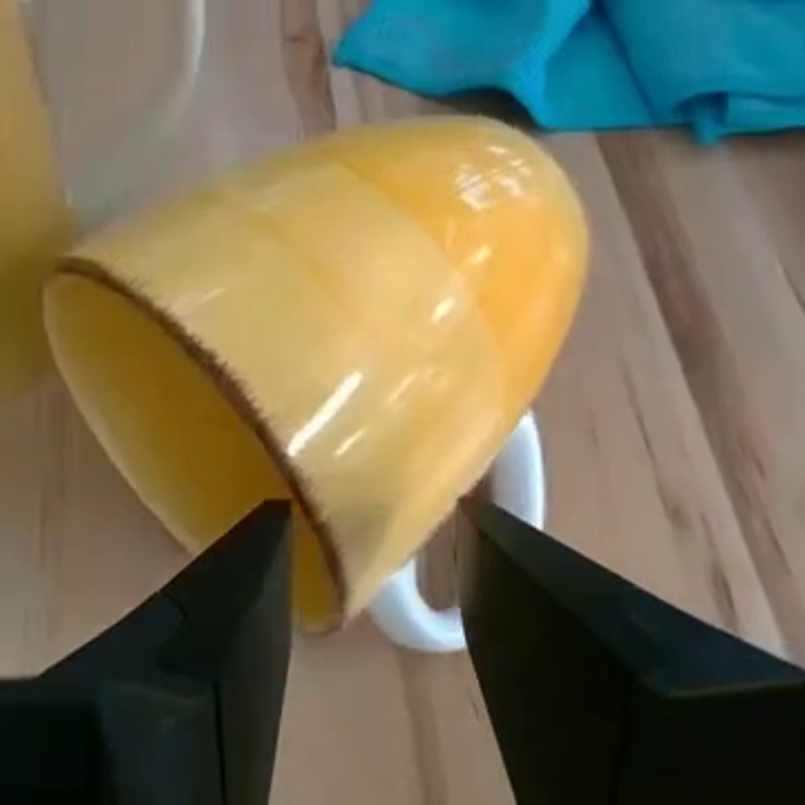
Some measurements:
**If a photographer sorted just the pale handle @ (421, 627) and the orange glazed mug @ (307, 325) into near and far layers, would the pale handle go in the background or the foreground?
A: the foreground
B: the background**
B

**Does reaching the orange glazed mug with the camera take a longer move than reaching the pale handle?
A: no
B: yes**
A

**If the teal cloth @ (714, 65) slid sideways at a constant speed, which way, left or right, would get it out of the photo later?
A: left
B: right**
A

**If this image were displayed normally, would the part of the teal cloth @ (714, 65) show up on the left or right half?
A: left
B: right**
B

